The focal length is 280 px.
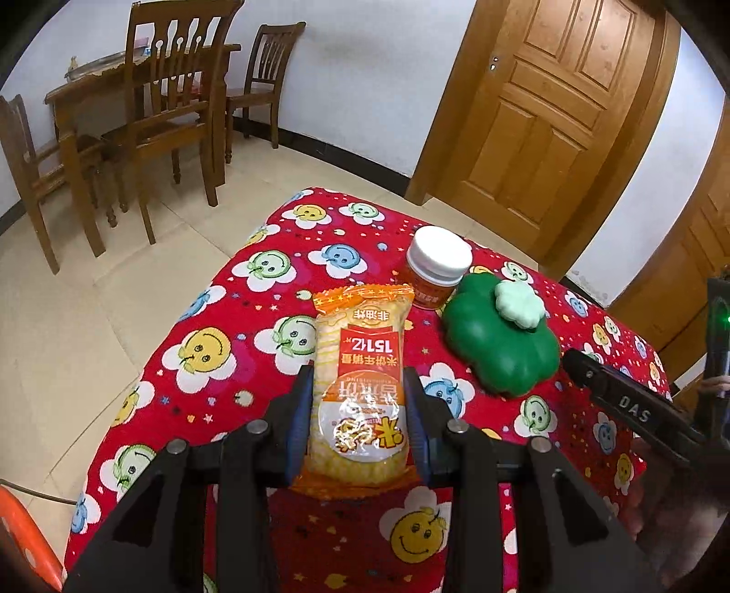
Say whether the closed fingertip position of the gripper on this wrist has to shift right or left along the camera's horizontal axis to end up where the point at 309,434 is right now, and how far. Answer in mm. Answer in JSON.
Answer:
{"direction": "left", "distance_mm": 20}

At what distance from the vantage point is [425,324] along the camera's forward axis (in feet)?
0.58

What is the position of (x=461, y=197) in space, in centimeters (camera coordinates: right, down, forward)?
(58.6, -61.5, 149.6)

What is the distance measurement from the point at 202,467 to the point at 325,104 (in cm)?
177.6

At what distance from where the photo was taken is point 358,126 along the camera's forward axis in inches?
53.61

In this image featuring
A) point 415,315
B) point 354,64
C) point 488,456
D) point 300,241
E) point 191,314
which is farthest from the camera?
point 354,64

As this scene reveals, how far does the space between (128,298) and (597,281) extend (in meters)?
2.09

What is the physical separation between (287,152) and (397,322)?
6.083ft

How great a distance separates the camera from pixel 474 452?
65 mm

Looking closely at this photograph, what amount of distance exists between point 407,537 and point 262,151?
195.6cm

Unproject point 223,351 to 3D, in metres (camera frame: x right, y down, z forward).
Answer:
(-0.072, 0.026, 0.131)

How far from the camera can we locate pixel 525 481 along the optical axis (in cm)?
5.8

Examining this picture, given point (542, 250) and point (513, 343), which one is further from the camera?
point (542, 250)

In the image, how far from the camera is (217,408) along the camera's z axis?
111mm

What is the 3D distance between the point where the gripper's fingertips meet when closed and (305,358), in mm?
32

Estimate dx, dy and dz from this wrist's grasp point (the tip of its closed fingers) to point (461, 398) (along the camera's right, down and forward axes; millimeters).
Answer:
(56, 20, 15)

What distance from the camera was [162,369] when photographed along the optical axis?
0.11 m

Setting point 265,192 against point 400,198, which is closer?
point 265,192

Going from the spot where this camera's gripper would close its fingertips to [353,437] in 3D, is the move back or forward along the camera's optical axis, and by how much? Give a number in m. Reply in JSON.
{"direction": "back", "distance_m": 0.036}

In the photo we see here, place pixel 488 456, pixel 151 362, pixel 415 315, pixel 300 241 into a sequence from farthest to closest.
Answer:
pixel 300 241, pixel 415 315, pixel 151 362, pixel 488 456

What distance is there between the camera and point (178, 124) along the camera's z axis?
708 mm

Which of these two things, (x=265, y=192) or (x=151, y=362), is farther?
(x=265, y=192)

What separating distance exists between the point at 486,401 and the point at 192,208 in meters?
1.36

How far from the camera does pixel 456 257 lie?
16.4 cm

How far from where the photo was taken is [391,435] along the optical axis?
3.77 inches

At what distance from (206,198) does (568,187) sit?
184.3 centimetres

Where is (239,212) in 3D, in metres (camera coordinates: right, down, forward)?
(-0.545, -0.398, 1.125)
